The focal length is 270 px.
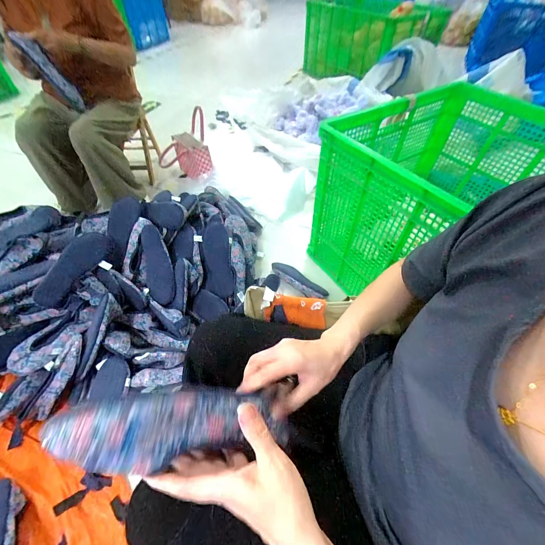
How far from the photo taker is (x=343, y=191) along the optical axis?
2.615 ft

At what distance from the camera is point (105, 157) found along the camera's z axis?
1234 mm

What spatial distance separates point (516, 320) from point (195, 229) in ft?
3.155

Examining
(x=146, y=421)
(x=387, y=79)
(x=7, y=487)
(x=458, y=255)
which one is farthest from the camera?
(x=387, y=79)

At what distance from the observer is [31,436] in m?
0.742

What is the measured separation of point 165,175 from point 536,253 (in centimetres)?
179.1

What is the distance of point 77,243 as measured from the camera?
903 mm

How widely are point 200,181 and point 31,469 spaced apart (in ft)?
4.344

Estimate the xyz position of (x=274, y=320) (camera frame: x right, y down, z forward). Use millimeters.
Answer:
(5, 99, 550)

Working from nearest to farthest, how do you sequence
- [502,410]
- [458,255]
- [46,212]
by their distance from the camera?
[502,410] < [458,255] < [46,212]

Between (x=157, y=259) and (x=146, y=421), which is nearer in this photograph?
(x=146, y=421)

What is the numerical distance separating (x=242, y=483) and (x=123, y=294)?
0.818 meters

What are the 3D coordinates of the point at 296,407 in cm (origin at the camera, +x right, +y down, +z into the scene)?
(3.0, 16.5, 32.8)

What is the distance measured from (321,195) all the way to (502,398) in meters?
0.785

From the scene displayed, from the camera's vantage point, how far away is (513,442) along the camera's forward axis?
0.588 ft

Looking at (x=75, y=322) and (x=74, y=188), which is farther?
(x=74, y=188)

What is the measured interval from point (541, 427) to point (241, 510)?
226 millimetres

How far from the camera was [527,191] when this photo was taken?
224mm

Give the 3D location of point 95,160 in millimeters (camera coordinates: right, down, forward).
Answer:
(-780, -492, 1178)

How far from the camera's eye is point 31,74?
1.180 meters

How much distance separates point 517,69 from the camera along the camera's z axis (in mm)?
1548

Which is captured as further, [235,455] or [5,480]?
[5,480]

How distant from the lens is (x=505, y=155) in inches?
55.64
